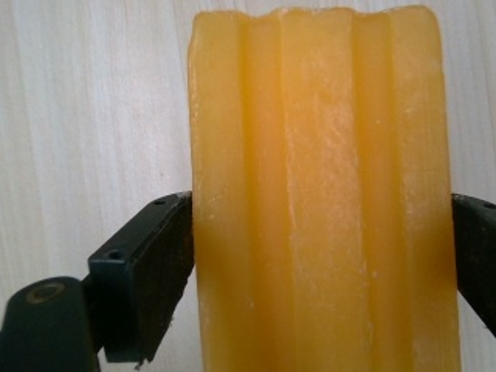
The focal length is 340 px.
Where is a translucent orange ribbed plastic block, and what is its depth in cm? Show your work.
Location: (324, 241)
Edges: (194, 197), (448, 187)
Size in pixels = sqrt((448 - 194)**2 + (197 - 187)**2) = 254 px
True size ~ 6.9 cm
Depth = focal length * true size / size in pixels = 340 * 6.9 / 254 = 9.2 cm
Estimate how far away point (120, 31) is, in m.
0.175
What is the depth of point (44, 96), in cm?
17.4
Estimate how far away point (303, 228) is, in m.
0.089
